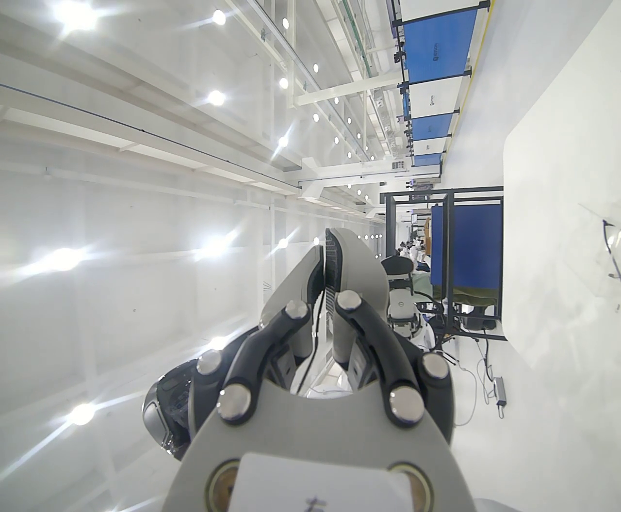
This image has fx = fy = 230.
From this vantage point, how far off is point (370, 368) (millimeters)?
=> 74 millimeters.
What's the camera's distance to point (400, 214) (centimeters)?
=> 511.7 centimeters.
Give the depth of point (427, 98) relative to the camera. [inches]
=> 162.1 inches.
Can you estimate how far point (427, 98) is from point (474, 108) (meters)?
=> 0.985 meters.
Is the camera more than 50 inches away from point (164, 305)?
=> Yes.
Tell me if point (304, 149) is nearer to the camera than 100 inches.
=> No.
